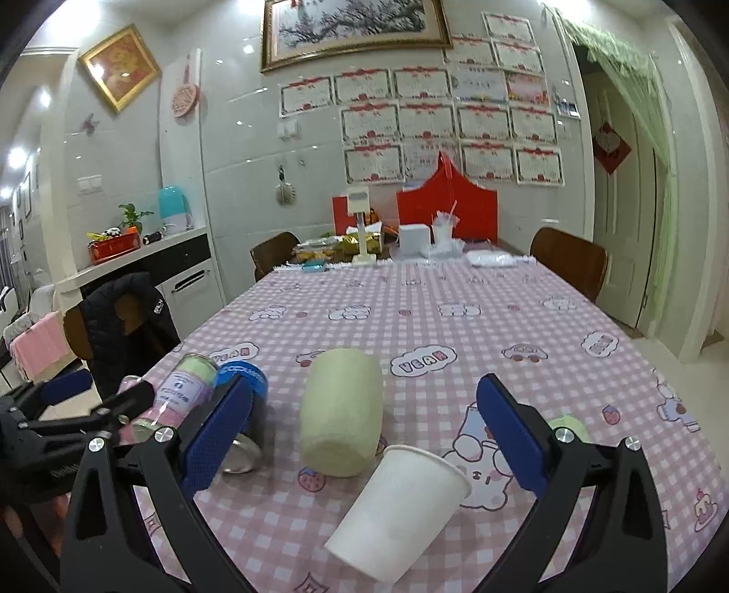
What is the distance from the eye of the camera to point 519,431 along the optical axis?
0.243ft

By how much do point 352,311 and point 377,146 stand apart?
3.151 ft

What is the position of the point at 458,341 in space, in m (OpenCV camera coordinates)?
(0.145, 0.066, 0.406)

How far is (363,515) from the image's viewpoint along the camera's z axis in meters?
0.13

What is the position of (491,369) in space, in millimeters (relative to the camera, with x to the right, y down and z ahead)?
(167, 93, 330)

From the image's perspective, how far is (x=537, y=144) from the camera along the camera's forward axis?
40.34 inches

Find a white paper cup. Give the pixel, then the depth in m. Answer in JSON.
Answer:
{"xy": [401, 507], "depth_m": 0.131}

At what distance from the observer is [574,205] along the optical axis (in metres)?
1.09

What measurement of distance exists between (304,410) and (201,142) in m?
1.66

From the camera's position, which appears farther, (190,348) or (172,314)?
(172,314)

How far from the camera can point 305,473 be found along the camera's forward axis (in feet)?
0.72

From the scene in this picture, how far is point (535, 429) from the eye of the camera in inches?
2.74

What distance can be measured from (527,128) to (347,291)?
3.964ft

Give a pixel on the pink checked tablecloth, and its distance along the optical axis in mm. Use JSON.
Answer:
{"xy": [433, 329], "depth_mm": 448}

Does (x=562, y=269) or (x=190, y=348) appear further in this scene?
(x=562, y=269)

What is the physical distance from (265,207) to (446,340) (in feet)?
4.10

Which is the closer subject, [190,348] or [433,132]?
[190,348]

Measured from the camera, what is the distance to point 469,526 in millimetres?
151

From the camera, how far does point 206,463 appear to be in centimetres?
6.8

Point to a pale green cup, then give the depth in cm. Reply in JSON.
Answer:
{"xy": [342, 411], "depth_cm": 20.8}
